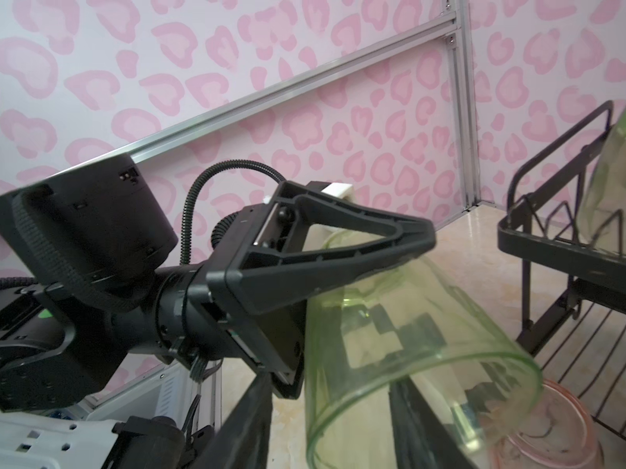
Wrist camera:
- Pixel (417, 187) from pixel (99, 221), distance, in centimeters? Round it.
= 66
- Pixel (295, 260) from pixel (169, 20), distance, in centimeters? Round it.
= 51
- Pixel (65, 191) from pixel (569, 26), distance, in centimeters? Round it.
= 65
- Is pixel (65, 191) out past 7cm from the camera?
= yes
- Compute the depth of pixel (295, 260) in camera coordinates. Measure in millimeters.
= 104
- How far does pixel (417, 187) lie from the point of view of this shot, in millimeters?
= 669
